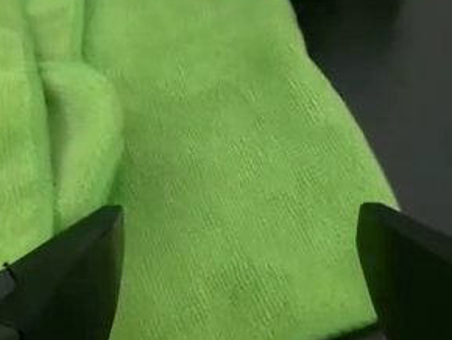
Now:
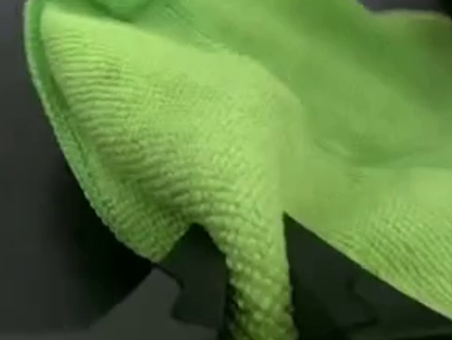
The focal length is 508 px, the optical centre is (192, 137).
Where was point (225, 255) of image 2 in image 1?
on the gripper
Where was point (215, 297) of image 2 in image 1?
on the gripper
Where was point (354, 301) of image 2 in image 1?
on the gripper
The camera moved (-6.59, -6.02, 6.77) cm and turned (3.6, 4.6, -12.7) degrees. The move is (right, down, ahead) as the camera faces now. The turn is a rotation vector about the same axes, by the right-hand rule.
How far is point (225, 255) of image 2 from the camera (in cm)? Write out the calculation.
Match in image 1: it moves with the camera, so can't triangulate
Estimated depth ≈ 8.0 cm
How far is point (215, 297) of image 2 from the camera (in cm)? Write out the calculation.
Match in image 1: it moves with the camera, so can't triangulate
Estimated depth ≈ 6.6 cm
